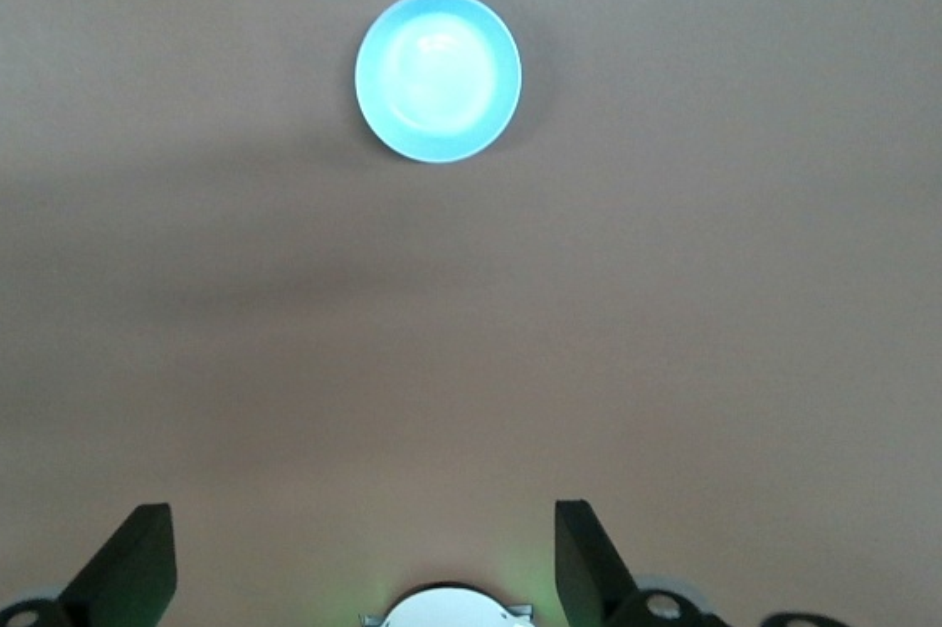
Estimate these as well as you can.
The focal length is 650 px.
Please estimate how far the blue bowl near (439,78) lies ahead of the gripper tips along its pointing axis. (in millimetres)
359
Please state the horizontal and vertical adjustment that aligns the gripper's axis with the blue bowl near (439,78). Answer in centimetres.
3.9 to the right; 17.1 up
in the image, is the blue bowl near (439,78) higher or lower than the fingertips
higher
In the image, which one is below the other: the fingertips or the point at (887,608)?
the point at (887,608)
